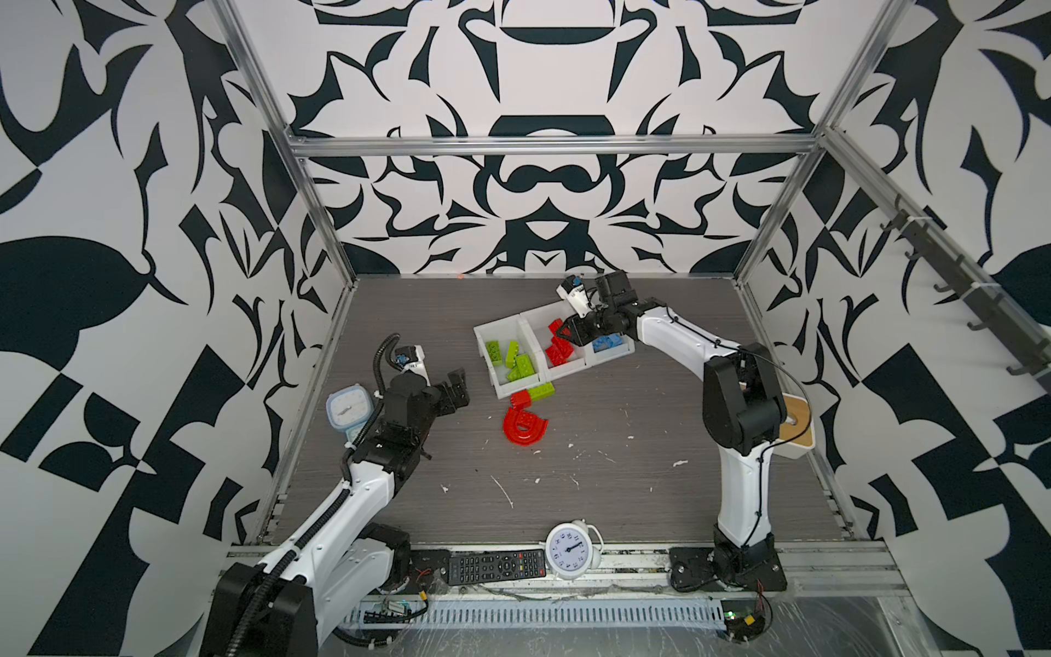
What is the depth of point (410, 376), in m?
0.67
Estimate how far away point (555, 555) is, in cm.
74.9
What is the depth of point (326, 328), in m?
1.18
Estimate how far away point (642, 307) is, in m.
0.74
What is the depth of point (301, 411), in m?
1.02
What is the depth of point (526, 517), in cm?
82.6
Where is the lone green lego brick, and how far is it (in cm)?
(493, 346), 104.4 cm
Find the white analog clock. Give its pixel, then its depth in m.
(573, 548), 0.756 m
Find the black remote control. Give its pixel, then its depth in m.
(463, 568), 0.742 m
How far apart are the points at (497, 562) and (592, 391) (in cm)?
42.5
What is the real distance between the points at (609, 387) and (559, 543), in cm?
37.0
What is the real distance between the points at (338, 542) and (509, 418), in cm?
49.2
